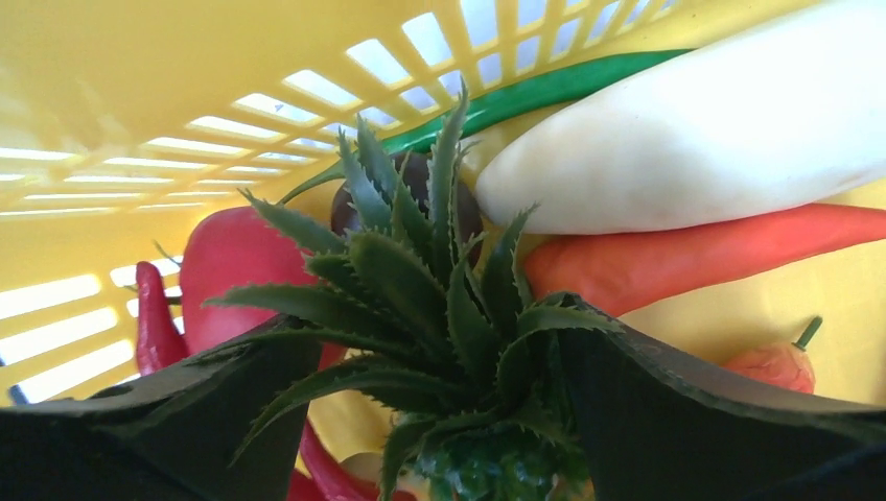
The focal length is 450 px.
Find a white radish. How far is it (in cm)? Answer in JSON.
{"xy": [737, 133], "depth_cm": 14.7}
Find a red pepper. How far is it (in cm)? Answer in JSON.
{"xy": [626, 270], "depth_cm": 18.6}
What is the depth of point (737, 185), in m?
0.156
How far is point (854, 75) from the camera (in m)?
0.138
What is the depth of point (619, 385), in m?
0.101
